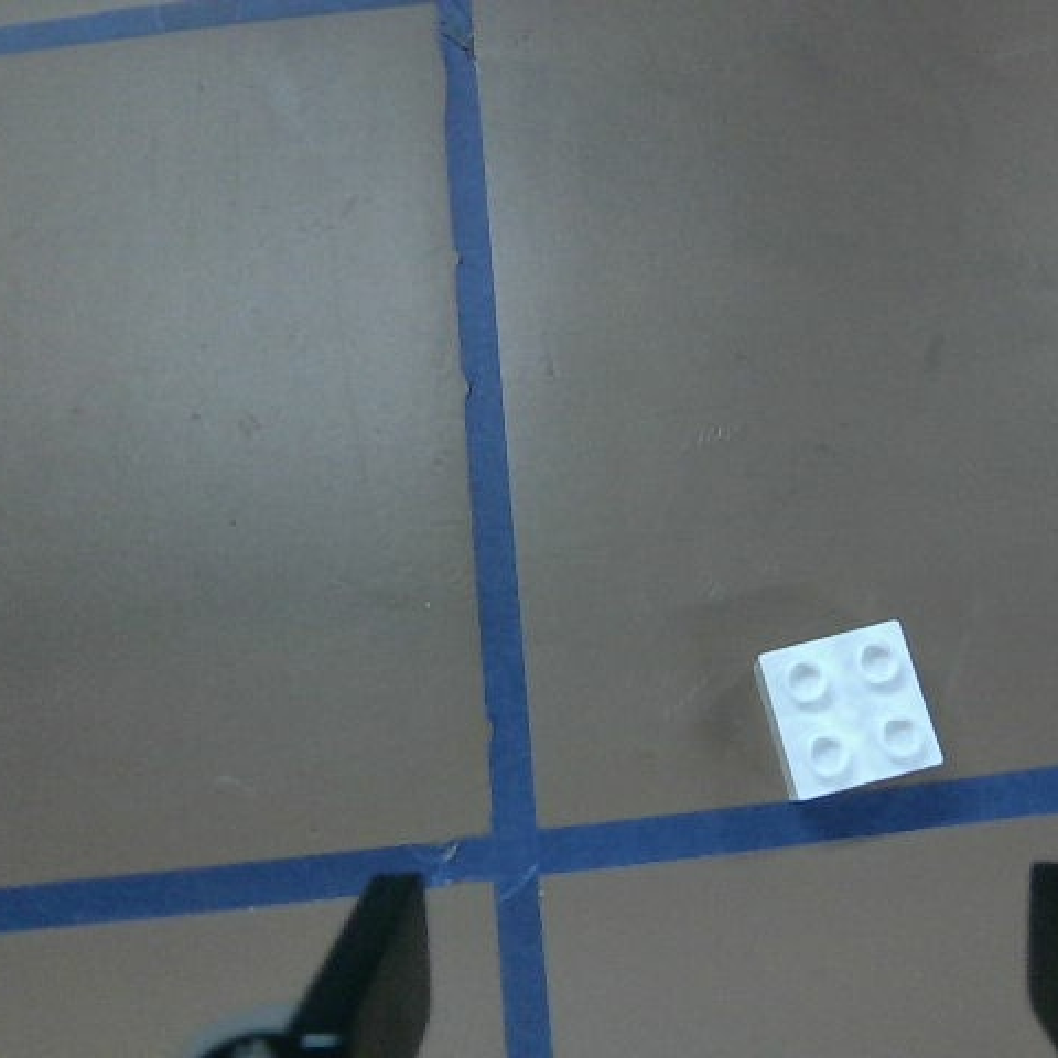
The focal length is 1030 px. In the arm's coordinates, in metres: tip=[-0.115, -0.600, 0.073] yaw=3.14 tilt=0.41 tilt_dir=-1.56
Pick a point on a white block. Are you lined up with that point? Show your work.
White block: at (849, 717)
Spot straight below the gripper: (705, 882)
Gap right in the picture ≈ 0.031 m
Gap up in the picture ≈ 0.034 m
Picture right, in the arm's axes = (cos(yaw), sin(yaw)) = (cos(3.14), sin(3.14)) = (-1.000, 0.002)
Picture up, in the arm's axes = (-sin(yaw), cos(yaw)) = (-0.002, -1.000)
Move = gap right × picture right + gap up × picture up = 0.031 × (-1.000, 0.002) + 0.034 × (-0.002, -1.000) = (-0.031, -0.034) m
Goal = tip + move = (-0.115, -0.600) + (-0.031, -0.034) = (-0.146, -0.634) m
Distance to move = √((-0.031)² + (-0.034)²) = 0.046 m
Lined up (within 0.02 m)? 0.046 ≥ 0.02, so no
